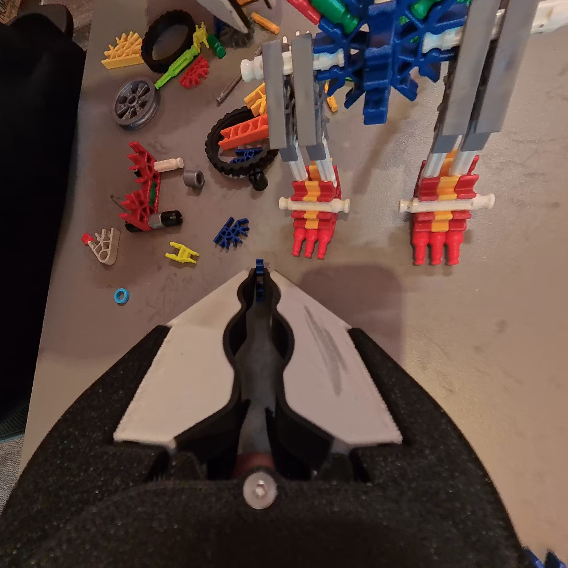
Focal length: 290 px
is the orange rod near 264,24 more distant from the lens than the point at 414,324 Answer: Yes.
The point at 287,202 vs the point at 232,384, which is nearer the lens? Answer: The point at 232,384.
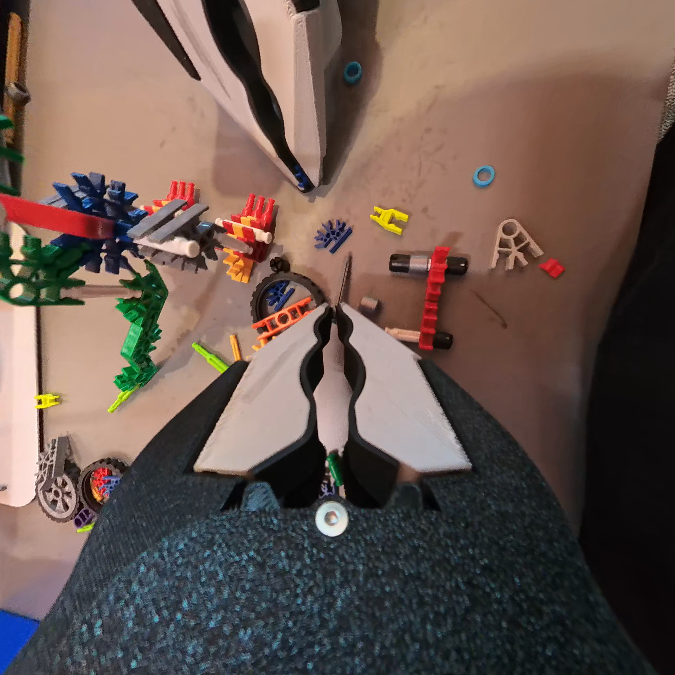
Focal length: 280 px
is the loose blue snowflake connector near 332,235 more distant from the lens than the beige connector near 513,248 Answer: Yes.
